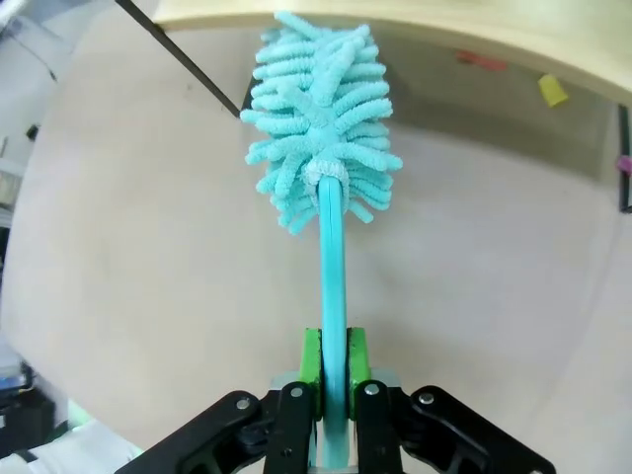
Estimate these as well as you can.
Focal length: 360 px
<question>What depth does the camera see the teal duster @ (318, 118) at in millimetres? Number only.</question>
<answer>138</answer>
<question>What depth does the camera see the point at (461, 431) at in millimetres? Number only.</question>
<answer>80</answer>
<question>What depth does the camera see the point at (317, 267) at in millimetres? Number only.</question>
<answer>315</answer>
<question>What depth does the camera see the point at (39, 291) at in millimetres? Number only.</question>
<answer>479</answer>
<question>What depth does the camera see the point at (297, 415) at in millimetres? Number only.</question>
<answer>89</answer>
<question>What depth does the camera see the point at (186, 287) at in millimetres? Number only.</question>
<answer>364</answer>
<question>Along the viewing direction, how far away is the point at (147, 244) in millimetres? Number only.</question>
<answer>390</answer>
